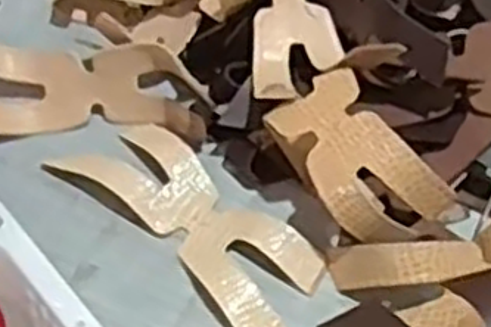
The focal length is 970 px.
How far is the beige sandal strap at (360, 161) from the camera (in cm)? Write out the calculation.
Opposite edges: (312, 81), (440, 233)
True size ≈ 12.8 cm
Size in pixels = √((440 - 312)² + (233 - 81)²) = 199 px
Distance = focal length · true size / size in pixels = 970 · 12.8 / 199 = 62.4 cm
